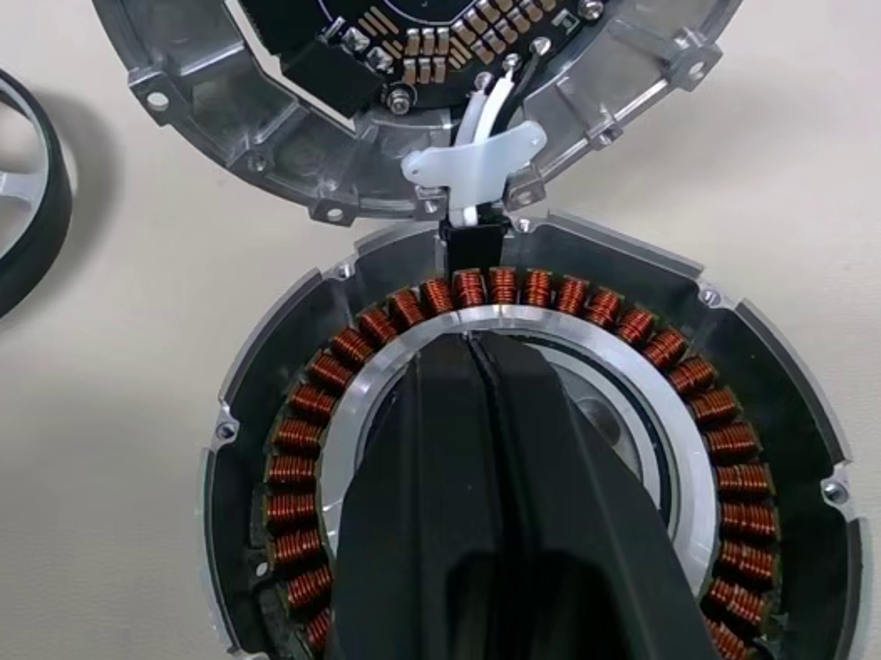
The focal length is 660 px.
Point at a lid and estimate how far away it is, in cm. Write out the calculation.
Location: (315, 25)
Edges: (118, 51), (719, 51)
Apparent span = 719 - 118 = 601 px
Actual span ≈ 8.9 cm
Distance from the camera = focal length × actual span / apparent span = 660 × 8.9 / 601 = 9.8 cm
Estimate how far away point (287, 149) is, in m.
0.10
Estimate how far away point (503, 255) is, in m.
0.12
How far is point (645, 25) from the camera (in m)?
0.10
